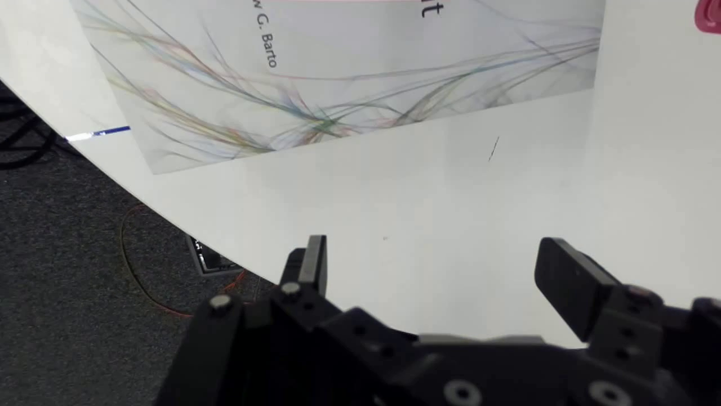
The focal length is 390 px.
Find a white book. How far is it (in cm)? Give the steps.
Pixel: (246, 78)
Endpoints: (113, 86), (591, 86)
Span in pixels = 591 - 113 = 478 px
Actual span: about 23.6 cm
Depth = focal length * actual span / span in pixels = 390 * 23.6 / 478 = 19.3 cm
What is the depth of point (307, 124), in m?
0.196
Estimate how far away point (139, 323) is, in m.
1.271
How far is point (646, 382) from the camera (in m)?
0.073
